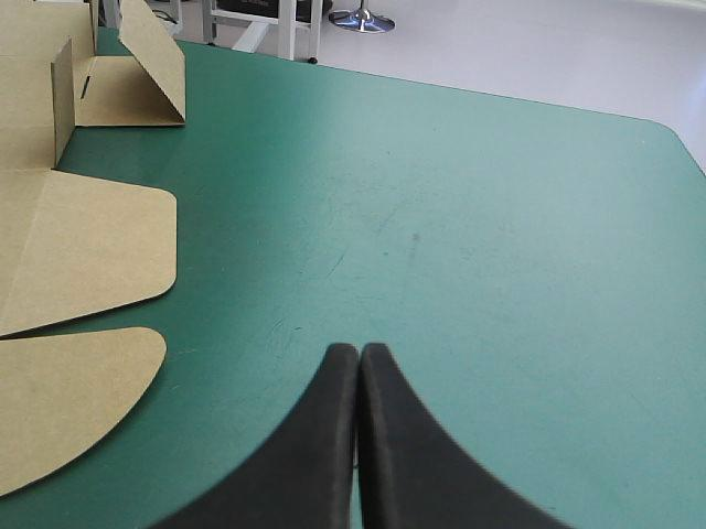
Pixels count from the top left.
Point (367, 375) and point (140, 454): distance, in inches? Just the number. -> 8.9
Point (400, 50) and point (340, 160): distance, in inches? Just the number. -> 91.7
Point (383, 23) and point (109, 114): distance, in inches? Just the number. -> 106.9
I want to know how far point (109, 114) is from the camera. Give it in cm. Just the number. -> 56.1
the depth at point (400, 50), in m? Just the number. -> 2.695
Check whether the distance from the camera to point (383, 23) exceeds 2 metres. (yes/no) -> yes
